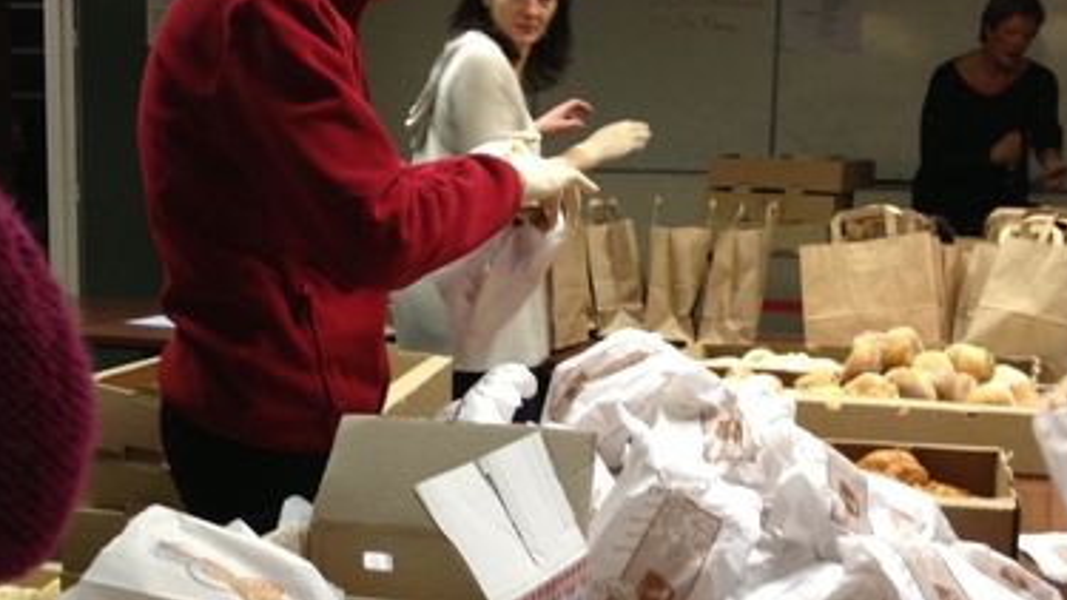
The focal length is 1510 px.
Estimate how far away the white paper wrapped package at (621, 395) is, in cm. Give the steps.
Edges: (545, 421), (673, 345)
Physical size ~ 15.6 cm
Size in pixels = sqrt((673 - 545)**2 + (421 - 345)**2) = 149 px
Depth = focal length * physical size / size in pixels = 1510 * 15.6 / 149 = 158.1 cm
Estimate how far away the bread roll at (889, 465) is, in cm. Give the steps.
Edges: (858, 458), (930, 483)
Physical size ~ 9.7 cm
Size in pixels = sqrt((930 - 858)**2 + (483 - 458)**2) = 76 px
Depth = focal length * physical size / size in pixels = 1510 * 9.7 / 76 = 192.7 cm
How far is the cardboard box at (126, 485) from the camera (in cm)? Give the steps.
Edges: (85, 499), (177, 499)
Physical size ~ 11.0 cm
Size in pixels = 177 - 85 = 92 px
Depth = focal length * physical size / size in pixels = 1510 * 11.0 / 92 = 180.5 cm
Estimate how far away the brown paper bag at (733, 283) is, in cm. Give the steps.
Edges: (742, 206), (719, 347)
Physical size ~ 39.6 cm
Size in pixels = sqrt((742 - 719)**2 + (347 - 206)**2) = 143 px
Depth = focal length * physical size / size in pixels = 1510 * 39.6 / 143 = 418.2 cm
